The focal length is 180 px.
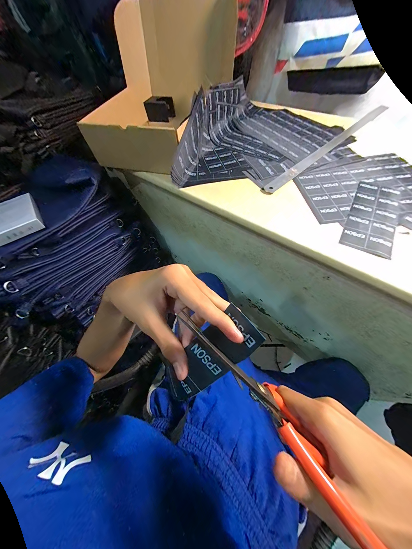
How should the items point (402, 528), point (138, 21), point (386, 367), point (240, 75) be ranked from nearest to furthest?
point (402, 528) → point (386, 367) → point (138, 21) → point (240, 75)

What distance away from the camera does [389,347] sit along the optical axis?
0.411 meters

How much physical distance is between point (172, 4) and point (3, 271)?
31.91 inches

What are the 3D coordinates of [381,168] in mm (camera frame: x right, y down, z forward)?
(411, -249, 426)

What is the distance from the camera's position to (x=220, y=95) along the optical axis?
1.655 feet

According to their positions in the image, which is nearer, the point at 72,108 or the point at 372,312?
the point at 372,312

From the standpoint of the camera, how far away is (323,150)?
1.565 ft

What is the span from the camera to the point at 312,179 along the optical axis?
42.0cm

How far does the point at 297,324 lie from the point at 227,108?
709 mm

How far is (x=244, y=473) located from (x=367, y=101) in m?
1.052

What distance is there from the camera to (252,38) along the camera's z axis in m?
0.534

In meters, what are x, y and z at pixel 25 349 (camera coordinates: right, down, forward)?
(-0.452, 0.189, 0.454)

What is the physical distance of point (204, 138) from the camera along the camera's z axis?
50.6 cm

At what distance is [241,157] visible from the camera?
48.8 centimetres

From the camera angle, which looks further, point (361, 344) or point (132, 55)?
point (132, 55)

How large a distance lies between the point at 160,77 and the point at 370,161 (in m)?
0.686

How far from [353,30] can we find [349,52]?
40mm

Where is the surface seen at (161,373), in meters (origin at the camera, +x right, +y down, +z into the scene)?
(-0.115, 0.254, 0.468)

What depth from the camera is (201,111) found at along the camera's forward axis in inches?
17.95

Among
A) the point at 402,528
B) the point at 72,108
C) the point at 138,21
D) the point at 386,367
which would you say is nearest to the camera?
the point at 402,528

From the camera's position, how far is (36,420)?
219mm

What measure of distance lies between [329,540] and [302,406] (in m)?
0.487

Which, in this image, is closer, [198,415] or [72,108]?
[198,415]
